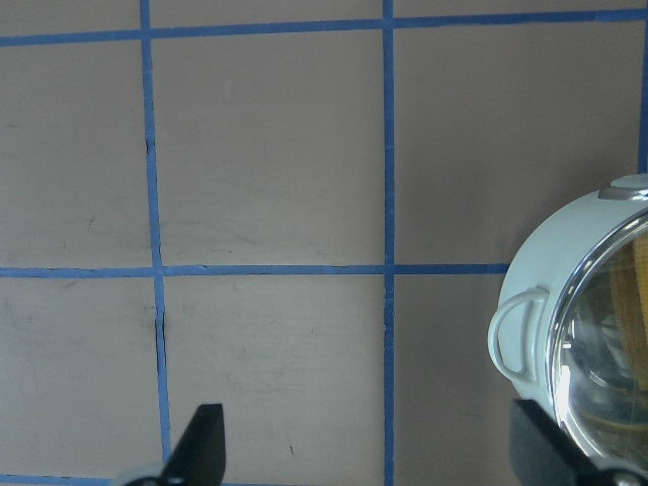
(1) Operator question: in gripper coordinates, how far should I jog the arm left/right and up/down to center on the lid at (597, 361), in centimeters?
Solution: Go 23.3 cm right and 7.7 cm down.
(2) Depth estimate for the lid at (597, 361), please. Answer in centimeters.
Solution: Its depth is about 42.3 cm.
